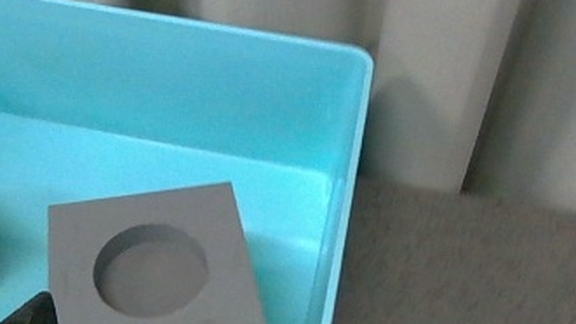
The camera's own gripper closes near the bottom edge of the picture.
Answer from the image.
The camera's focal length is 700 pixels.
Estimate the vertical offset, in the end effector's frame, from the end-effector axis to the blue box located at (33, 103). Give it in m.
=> down by 0.137 m
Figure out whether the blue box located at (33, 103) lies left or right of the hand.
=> left
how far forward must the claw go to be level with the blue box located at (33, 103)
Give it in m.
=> approx. 0.353 m
